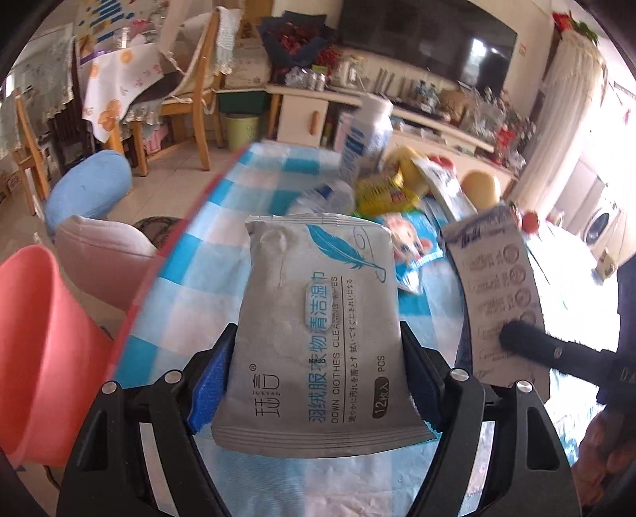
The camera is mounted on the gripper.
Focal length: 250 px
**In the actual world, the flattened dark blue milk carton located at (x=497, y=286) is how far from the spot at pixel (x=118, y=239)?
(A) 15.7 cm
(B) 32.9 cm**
B

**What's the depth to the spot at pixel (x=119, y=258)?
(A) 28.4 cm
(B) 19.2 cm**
B

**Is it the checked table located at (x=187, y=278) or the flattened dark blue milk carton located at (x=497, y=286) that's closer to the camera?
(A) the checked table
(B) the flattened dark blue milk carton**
B

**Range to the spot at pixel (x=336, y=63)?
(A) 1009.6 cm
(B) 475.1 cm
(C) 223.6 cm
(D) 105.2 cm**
D

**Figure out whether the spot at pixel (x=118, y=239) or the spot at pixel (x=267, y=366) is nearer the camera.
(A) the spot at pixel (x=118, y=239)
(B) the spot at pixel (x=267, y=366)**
B

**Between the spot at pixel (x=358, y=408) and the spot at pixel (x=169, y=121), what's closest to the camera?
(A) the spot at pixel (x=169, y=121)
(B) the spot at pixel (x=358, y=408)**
B

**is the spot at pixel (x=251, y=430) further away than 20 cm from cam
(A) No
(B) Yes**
A

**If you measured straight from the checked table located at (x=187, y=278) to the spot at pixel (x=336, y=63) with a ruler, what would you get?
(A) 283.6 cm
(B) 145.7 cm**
B

